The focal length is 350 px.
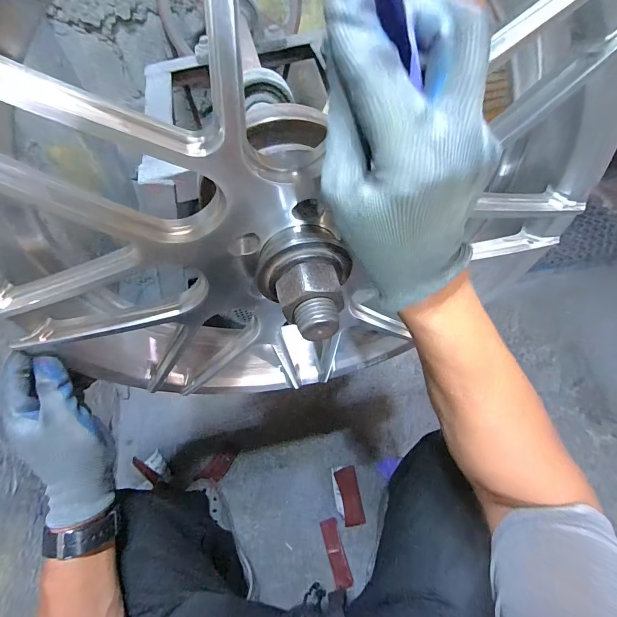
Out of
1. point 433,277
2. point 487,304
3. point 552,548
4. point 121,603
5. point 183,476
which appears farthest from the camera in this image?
point 487,304

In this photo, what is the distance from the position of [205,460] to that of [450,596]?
0.616m

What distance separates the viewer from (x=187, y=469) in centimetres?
84.4

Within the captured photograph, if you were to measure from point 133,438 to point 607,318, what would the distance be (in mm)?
1331

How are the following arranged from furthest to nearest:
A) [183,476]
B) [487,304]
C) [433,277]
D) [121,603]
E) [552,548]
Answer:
[487,304]
[183,476]
[121,603]
[552,548]
[433,277]

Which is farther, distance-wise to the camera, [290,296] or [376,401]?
[376,401]

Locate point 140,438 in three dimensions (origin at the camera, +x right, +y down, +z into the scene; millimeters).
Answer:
(-432, 335, 909)

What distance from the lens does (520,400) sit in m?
0.269

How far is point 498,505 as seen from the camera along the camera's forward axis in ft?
0.964

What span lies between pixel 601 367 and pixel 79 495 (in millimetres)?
1128

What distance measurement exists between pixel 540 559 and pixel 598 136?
12.51 inches

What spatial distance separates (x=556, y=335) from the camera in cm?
98.9

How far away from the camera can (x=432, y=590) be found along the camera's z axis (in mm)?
407

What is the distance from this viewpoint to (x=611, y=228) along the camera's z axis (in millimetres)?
1140

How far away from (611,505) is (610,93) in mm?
882

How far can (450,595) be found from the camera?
1.287 ft

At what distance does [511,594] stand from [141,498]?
1.288 feet

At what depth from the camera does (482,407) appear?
26.2 centimetres

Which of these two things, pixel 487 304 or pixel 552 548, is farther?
pixel 487 304

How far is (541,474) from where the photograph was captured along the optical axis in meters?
0.268

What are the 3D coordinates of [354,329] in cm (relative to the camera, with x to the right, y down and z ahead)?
(7.2, 3.2, 55.1)

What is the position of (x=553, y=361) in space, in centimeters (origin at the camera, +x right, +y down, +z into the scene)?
(65.0, 14.0, 94.2)

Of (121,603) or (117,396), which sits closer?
(121,603)
